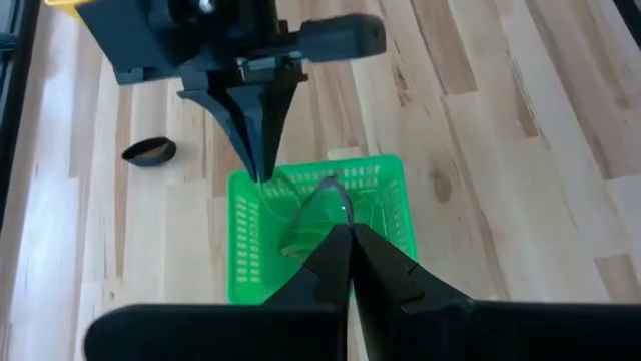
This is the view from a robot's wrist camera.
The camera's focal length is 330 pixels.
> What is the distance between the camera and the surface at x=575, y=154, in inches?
~12.8 in
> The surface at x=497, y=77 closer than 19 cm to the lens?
no
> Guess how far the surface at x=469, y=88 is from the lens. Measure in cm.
~35.7 cm
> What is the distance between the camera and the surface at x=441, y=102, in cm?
~35.5 cm
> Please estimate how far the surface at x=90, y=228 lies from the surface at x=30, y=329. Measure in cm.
~10.6 cm
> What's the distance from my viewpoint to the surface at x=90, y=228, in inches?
~13.5 in
